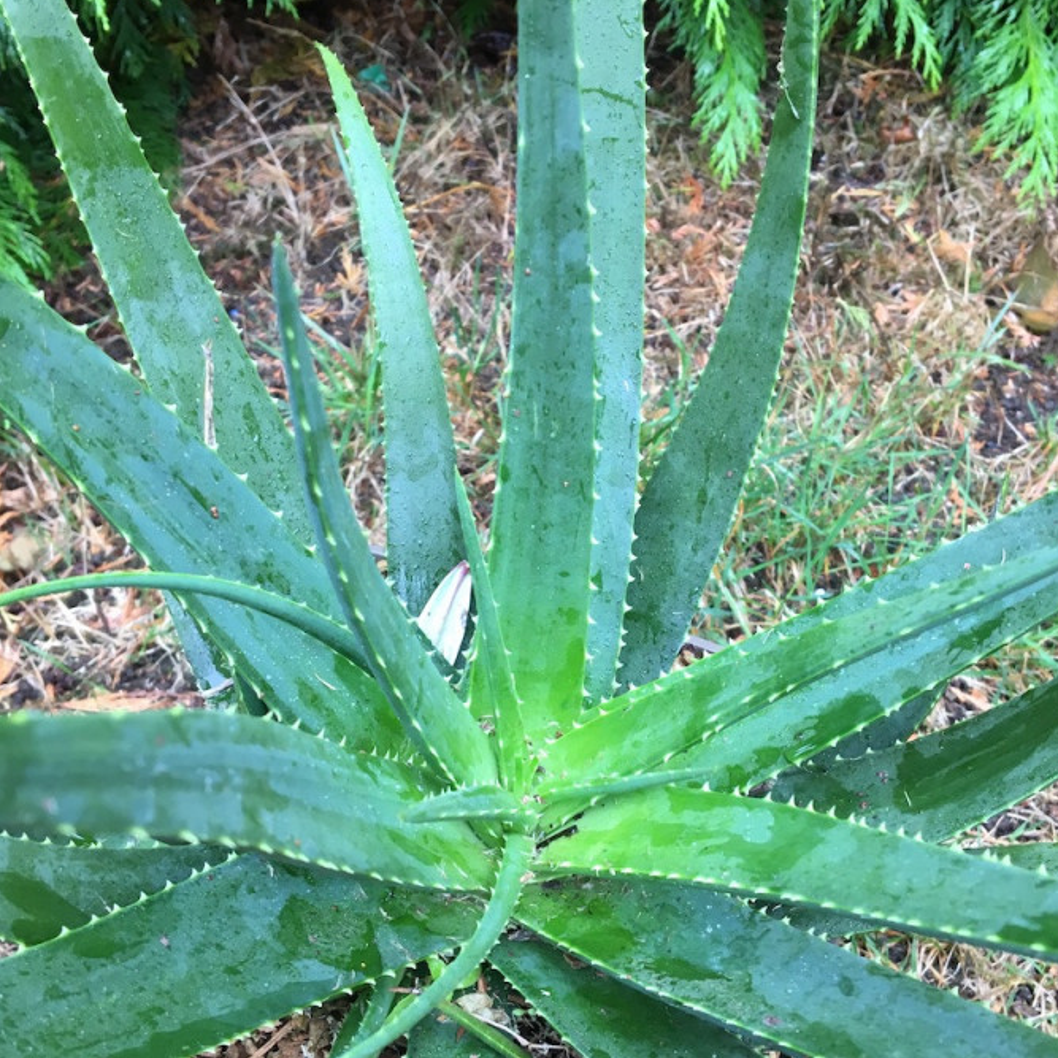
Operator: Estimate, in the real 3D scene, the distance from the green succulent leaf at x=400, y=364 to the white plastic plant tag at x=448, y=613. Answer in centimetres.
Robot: Roughly 14 cm in a straight line.
